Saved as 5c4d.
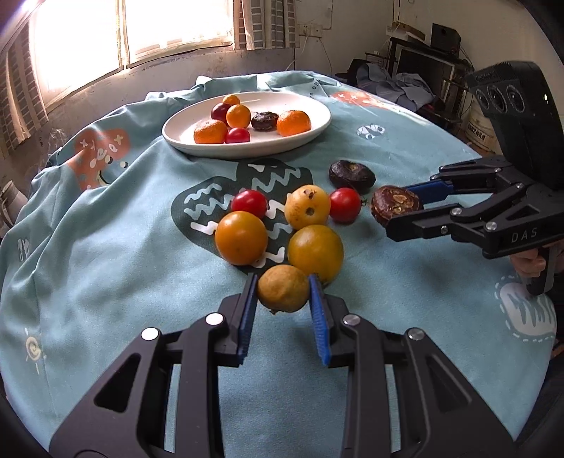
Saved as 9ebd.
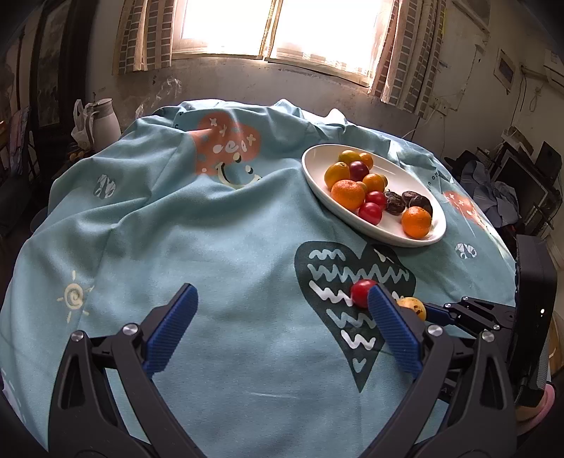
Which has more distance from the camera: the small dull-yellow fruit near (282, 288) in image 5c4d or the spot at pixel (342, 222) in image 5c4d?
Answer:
spot at pixel (342, 222) in image 5c4d
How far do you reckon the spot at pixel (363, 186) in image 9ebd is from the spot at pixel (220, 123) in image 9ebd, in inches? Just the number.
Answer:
9.4
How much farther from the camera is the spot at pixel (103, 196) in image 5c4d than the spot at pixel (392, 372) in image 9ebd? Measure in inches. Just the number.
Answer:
1.7
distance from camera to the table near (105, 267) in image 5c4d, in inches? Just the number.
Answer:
5.5
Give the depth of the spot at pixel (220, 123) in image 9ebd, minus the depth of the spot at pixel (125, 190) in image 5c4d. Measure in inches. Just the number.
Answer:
3.9
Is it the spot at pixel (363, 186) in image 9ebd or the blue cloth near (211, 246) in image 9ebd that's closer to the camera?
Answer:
blue cloth near (211, 246) in image 9ebd
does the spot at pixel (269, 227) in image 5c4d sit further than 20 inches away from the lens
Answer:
no
